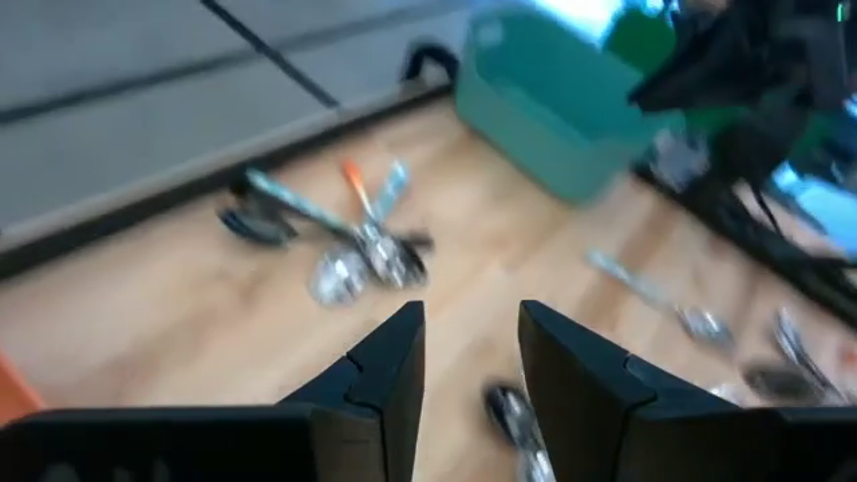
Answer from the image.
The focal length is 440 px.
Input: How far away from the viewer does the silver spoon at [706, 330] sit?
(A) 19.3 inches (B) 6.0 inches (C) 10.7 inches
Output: (A) 19.3 inches
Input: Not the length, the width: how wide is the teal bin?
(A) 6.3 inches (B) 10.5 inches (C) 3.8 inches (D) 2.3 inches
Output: (B) 10.5 inches
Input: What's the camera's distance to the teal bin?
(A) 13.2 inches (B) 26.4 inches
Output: (B) 26.4 inches
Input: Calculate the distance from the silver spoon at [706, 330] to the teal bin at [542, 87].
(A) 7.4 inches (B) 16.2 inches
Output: (B) 16.2 inches
